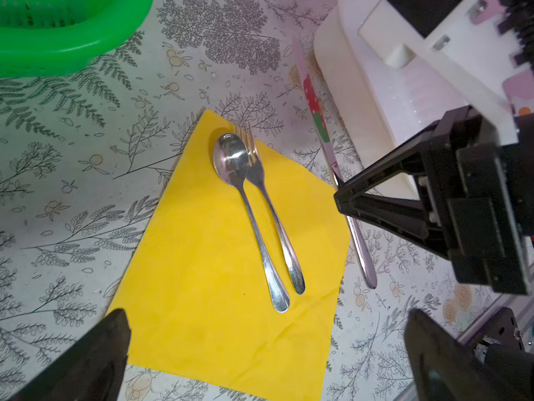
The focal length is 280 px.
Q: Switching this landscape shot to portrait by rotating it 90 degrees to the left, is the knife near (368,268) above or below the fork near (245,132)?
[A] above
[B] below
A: A
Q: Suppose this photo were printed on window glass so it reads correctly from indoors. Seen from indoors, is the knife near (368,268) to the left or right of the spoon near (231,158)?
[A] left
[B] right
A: B
